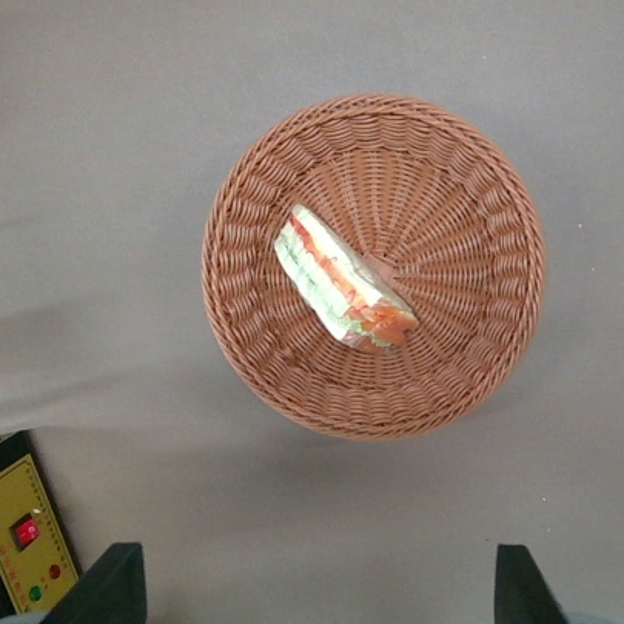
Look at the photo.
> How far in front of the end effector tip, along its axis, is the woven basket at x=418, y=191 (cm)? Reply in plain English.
For the fingertips to be even with the woven basket at x=418, y=191, the arm must advance 40.1 centimeters.
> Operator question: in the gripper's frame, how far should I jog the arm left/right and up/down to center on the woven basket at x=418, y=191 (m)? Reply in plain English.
The sideways and vertical offset from the gripper's axis to the woven basket at x=418, y=191 is 0.058 meters right and 0.141 meters up.
